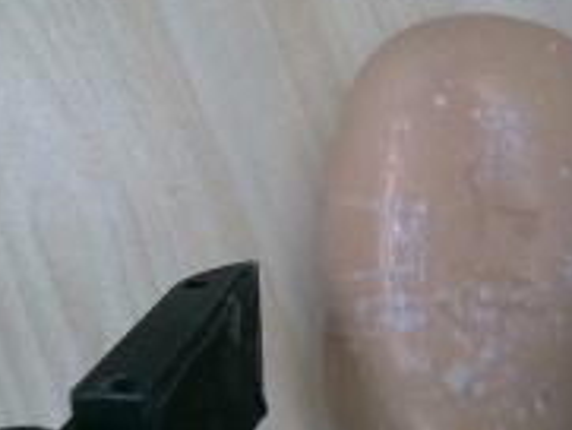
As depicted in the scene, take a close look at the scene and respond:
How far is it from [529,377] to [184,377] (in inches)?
2.39

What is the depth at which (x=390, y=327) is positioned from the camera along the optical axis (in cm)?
11.1

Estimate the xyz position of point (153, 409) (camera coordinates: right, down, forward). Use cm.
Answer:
(-1.2, 1.8, 6.7)

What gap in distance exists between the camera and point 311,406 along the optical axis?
0.136 meters

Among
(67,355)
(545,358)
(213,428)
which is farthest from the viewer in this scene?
(67,355)

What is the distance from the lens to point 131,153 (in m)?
0.148

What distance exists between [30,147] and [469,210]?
0.296ft

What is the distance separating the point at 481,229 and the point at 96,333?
79mm

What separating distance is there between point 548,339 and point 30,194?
0.343 feet

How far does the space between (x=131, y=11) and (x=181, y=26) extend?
0.036 ft

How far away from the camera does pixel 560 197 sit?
111mm

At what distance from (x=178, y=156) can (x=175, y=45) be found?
0.023 meters

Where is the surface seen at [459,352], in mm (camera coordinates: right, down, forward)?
(28, 22, 108)

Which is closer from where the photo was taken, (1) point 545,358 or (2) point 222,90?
(1) point 545,358

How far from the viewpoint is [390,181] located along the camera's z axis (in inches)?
4.60

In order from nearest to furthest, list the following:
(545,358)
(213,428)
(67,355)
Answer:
(213,428) → (545,358) → (67,355)

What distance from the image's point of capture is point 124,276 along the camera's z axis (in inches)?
5.67

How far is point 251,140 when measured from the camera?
145mm

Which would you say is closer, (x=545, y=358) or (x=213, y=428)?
(x=213, y=428)

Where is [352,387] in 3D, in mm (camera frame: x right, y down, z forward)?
(11, 29, 114)

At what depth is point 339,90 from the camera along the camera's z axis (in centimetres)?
14.5

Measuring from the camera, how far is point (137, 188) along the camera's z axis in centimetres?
14.7

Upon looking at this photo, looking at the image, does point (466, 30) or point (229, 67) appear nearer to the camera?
point (466, 30)
